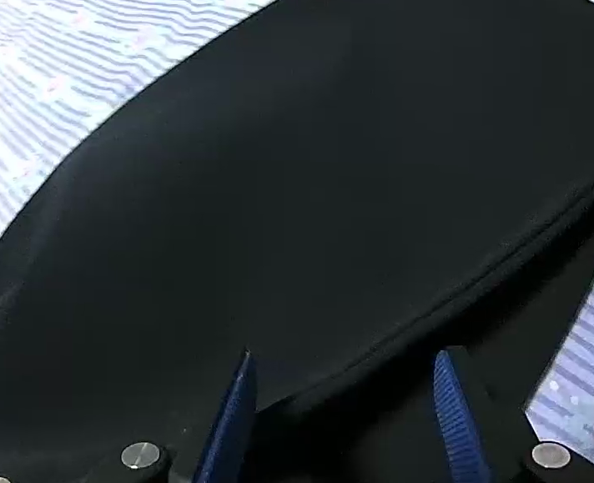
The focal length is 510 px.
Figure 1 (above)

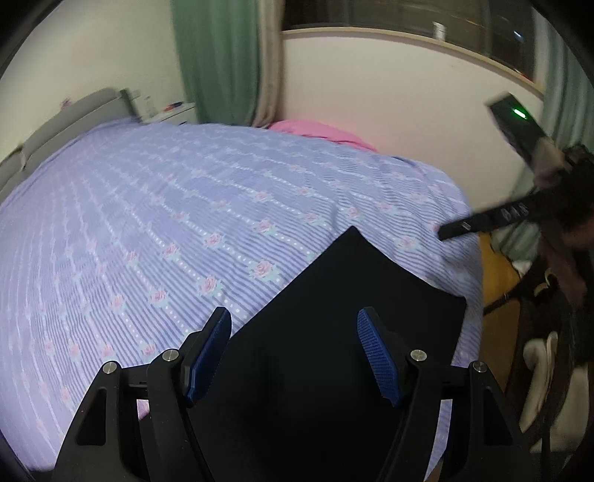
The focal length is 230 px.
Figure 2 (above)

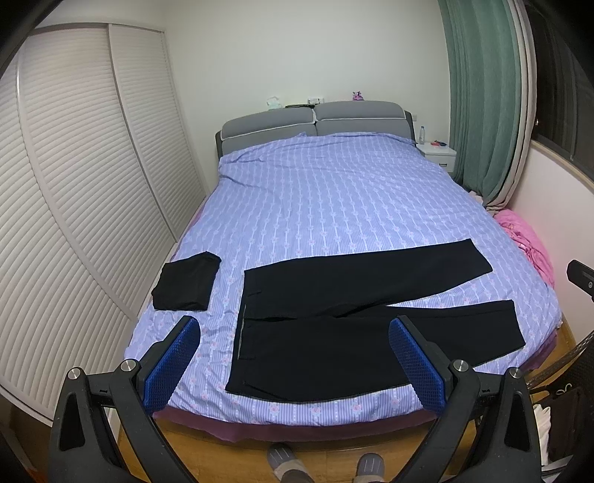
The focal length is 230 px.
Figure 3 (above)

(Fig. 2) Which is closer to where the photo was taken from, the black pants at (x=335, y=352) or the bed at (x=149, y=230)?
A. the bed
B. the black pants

B.

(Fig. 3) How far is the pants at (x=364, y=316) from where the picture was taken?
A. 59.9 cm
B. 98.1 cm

A.

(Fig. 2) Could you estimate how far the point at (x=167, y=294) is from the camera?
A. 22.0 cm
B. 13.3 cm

A.

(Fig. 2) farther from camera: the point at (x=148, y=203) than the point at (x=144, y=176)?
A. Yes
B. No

B.

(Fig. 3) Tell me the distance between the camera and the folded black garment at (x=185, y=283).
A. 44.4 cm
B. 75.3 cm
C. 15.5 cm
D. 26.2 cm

B.

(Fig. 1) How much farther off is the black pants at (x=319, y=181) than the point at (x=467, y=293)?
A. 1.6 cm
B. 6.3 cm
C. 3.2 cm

C.

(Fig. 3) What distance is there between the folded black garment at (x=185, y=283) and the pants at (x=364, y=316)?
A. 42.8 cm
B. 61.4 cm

B.

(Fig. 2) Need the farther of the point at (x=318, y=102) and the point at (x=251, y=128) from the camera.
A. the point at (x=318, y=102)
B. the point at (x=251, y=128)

A.

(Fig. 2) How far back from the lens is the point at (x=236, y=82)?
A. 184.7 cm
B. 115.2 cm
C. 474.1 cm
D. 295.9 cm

B.

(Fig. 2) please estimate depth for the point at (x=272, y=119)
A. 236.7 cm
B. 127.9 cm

B.

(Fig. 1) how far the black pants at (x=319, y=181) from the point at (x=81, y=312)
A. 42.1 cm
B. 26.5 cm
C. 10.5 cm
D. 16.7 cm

C.

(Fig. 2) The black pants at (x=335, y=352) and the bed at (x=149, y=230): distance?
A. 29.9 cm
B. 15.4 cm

A.

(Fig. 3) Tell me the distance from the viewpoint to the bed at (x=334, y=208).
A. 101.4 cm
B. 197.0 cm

A.

